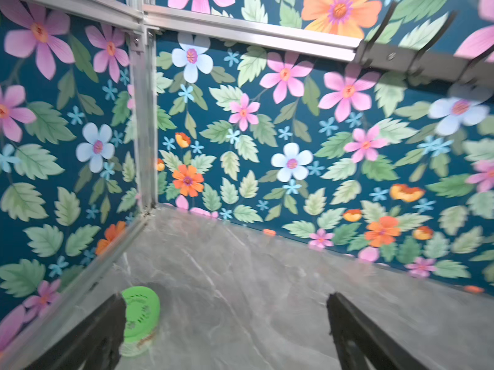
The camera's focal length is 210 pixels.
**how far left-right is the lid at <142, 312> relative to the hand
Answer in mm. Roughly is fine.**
124 mm left

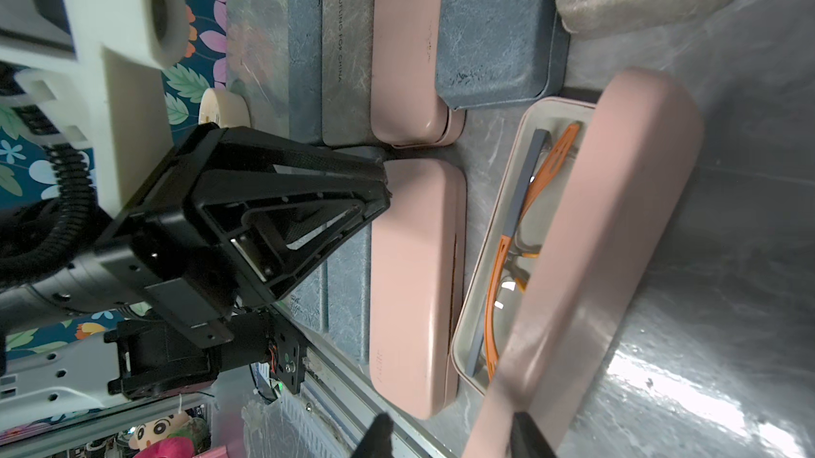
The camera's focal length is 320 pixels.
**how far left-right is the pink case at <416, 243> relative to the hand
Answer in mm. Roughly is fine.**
15 mm left

